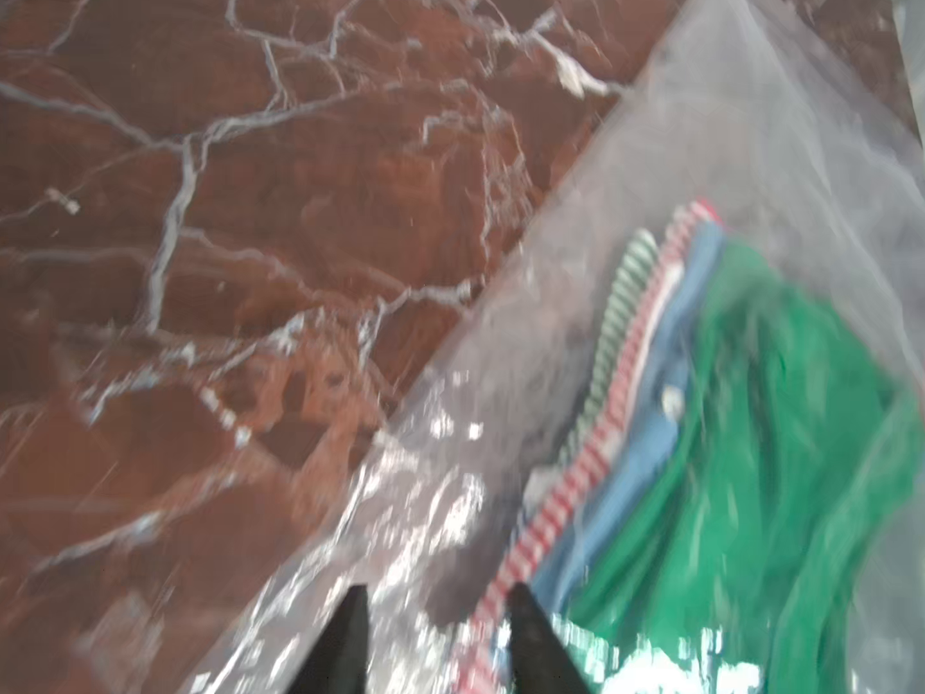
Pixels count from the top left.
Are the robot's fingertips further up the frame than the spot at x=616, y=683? Yes.
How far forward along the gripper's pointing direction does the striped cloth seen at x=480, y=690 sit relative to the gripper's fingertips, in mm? The striped cloth seen at x=480, y=690 is 49 mm ahead.
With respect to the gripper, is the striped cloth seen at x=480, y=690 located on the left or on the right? right
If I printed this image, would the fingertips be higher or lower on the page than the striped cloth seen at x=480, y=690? The fingertips are higher in the image.
